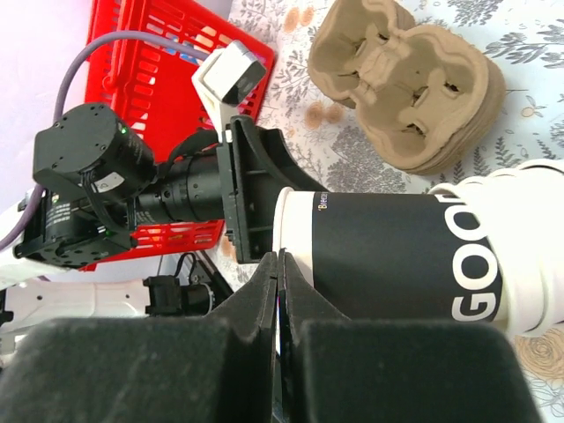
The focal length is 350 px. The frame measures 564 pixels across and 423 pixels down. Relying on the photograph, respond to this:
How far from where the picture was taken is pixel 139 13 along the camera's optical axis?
0.41 m

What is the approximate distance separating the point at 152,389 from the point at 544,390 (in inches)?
13.08

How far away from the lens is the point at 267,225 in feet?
0.79

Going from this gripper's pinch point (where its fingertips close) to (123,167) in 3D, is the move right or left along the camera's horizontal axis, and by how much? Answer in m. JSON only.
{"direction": "left", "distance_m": 0.108}

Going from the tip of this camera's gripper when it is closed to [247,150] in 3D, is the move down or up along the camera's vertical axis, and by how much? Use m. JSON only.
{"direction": "up", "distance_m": 0.063}

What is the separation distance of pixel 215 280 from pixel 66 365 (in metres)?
0.67

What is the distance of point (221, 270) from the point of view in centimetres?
66.8

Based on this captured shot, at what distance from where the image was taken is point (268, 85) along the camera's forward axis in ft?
1.92

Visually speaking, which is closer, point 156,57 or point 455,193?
point 455,193

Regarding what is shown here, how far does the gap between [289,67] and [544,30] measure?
0.34 meters

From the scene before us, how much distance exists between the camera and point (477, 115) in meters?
0.25

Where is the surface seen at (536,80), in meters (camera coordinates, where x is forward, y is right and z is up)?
(0.277, 0.206, 0.109)

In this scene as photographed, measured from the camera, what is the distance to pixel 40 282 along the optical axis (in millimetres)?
467

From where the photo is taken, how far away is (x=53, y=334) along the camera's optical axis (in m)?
0.03

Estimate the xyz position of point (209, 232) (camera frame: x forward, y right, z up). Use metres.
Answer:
(0.664, -0.140, -0.032)

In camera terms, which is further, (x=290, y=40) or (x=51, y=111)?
(x=51, y=111)

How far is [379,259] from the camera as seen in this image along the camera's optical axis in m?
0.15

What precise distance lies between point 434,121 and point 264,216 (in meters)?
0.18

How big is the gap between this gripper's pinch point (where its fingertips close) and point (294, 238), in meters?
0.01

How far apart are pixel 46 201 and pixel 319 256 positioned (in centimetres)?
27.3

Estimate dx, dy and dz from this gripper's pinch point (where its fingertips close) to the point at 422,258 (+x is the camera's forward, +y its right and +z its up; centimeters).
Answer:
(0.1, 6.3, 0.0)

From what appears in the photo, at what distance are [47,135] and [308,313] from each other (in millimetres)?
242

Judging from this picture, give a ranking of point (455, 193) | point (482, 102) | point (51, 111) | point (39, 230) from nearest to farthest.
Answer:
1. point (455, 193)
2. point (482, 102)
3. point (39, 230)
4. point (51, 111)

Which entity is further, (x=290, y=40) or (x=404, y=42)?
(x=290, y=40)

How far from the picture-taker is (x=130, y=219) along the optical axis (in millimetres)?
287

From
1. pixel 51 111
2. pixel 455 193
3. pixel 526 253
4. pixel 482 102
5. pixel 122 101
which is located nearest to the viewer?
pixel 526 253

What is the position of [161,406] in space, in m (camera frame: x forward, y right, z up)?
(0.029, -0.010, -0.016)
